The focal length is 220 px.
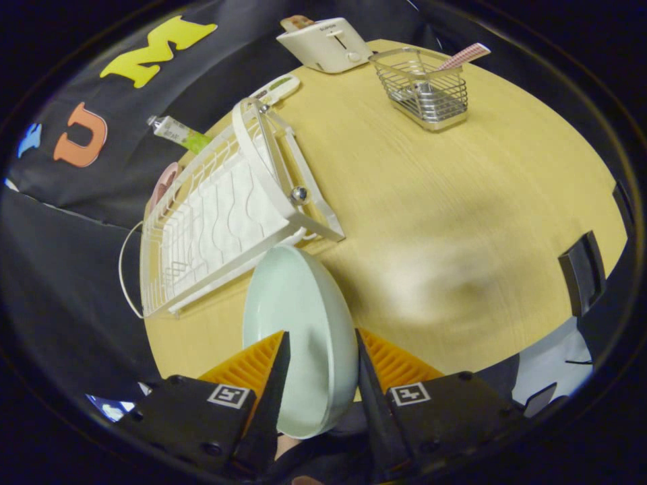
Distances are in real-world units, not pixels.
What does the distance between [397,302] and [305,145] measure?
0.850 ft

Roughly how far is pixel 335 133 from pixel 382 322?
0.269m

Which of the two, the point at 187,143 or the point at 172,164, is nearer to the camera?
the point at 187,143

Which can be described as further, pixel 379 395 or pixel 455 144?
pixel 455 144

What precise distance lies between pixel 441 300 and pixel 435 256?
4.4 centimetres

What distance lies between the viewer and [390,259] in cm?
19.1

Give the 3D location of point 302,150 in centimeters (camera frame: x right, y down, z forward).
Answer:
(-2.8, -14.8, 27.9)

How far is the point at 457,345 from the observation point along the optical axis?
14.0 centimetres

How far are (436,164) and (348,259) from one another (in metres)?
0.146

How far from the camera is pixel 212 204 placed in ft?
1.174

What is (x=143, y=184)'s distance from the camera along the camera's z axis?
65.1cm

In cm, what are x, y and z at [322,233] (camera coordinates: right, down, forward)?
(-0.1, -0.9, 18.8)

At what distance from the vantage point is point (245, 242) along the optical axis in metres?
0.287

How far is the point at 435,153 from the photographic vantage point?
0.620 feet

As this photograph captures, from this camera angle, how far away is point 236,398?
0.055 meters

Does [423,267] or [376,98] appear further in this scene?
[376,98]

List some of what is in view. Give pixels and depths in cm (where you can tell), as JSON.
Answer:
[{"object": "wire basket", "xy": [426, 91]}, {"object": "pale green plate", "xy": [305, 323]}, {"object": "white dish rack", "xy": [221, 209], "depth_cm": 33.9}, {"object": "white toaster", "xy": [325, 44]}, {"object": "pink patterned spoon handle", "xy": [465, 55]}, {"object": "tube", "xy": [177, 133], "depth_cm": 36.1}]

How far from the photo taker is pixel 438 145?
18.8 centimetres
